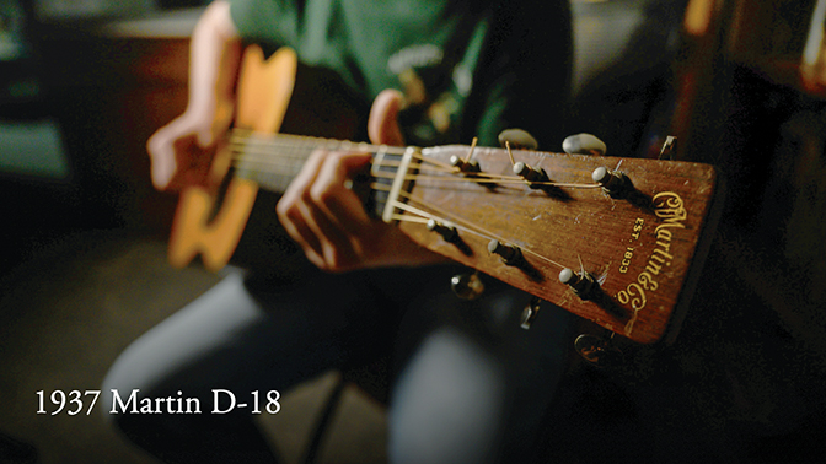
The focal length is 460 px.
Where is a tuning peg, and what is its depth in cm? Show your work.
Pixel: (599, 351)
Edges: (574, 341), (623, 361)
Apparent span = √((623 - 574)² + (361 - 341)²) = 53 px
Real span ≈ 2.3 cm
Depth = focal length × real span / apparent span = 460 × 2.3 / 53 = 20.0 cm
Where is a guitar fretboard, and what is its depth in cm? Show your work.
Pixel: (294, 155)
Edges: (231, 151), (396, 168)
Apparent span = √((396 - 231)² + (168 - 151)²) = 166 px
Real span ≈ 14.0 cm
Depth = focal length × real span / apparent span = 460 × 14.0 / 166 = 38.8 cm
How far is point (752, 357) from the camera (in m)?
0.411
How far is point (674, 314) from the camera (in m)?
0.185
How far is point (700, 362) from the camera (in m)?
0.437
